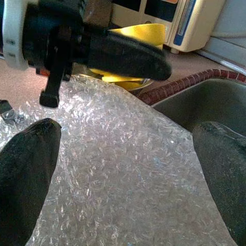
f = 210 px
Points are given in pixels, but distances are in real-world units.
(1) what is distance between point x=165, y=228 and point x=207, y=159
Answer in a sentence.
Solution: Going straight from point x=165, y=228 to point x=207, y=159 covers 5.1 cm.
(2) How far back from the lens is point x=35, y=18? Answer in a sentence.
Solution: Point x=35, y=18 lies at roughly 12.8 cm from the camera.
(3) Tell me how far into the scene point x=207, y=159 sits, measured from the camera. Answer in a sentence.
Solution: The distance from the camera to point x=207, y=159 is 8.9 cm.
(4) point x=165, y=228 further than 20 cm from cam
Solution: No.
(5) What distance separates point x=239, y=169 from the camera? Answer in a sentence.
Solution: From the viewpoint of this photo, point x=239, y=169 is 6.8 cm away.
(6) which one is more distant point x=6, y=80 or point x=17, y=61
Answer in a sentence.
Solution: Of the pair point x=6, y=80 and point x=17, y=61, the one farther out is point x=6, y=80.
